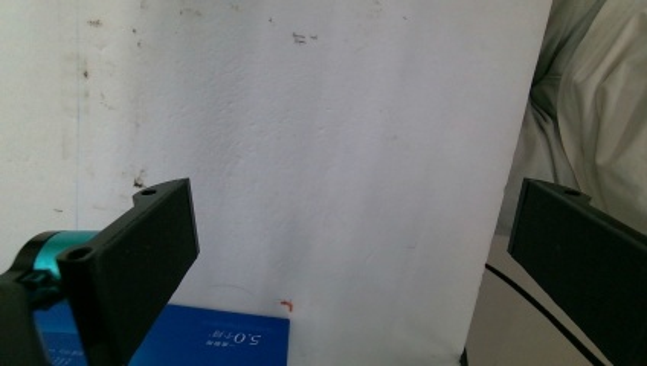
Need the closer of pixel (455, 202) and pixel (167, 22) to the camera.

Looks like pixel (167, 22).

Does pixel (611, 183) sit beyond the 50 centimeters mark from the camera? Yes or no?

no

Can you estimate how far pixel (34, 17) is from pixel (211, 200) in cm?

They're about 15.3 centimeters apart.

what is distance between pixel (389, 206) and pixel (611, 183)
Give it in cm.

24.4 centimeters

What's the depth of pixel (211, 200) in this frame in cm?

The depth is 22.8 centimeters.

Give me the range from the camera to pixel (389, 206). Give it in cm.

Its depth is about 23.7 centimeters.

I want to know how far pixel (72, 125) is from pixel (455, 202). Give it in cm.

About 26.6 centimeters apart.

